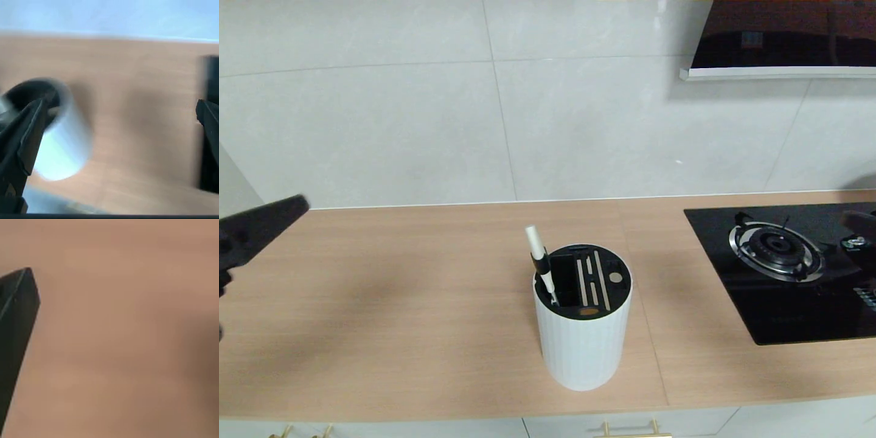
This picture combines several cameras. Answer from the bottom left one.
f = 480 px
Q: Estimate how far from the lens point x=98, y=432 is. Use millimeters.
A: about 524 millimeters
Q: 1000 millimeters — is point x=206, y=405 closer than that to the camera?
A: yes
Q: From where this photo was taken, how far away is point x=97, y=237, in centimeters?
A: about 68.5 centimeters
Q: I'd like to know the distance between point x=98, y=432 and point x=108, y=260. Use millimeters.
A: about 249 millimeters
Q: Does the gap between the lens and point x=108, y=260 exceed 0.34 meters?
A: yes
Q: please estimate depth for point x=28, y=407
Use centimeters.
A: about 53.0 centimeters
